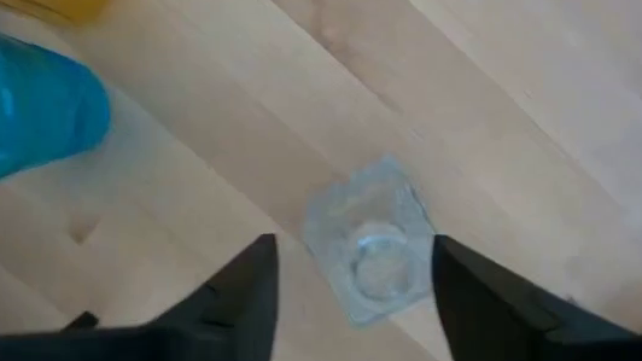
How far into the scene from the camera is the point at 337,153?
0.229 meters

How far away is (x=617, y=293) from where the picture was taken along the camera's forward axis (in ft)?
0.754

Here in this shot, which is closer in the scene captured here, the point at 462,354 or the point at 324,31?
the point at 462,354

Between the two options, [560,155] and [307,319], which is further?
[307,319]

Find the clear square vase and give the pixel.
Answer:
(369, 254)

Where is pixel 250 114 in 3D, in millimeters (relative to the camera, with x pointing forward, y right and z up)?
(228, -41, 38)

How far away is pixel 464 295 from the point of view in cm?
8.0

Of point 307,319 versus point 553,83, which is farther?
point 307,319

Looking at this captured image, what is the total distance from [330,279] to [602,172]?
170mm

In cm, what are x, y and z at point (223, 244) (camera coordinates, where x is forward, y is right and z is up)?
(24.4, -6.0, -4.0)

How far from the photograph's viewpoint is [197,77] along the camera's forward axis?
0.227 metres

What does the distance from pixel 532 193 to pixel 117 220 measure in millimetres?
251

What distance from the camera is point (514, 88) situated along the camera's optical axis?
0.215m

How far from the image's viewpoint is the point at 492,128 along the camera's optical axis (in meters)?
0.219

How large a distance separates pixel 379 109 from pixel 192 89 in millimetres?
108

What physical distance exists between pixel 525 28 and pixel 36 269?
0.330m

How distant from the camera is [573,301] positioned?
0.763 feet

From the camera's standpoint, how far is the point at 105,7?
8.80 inches
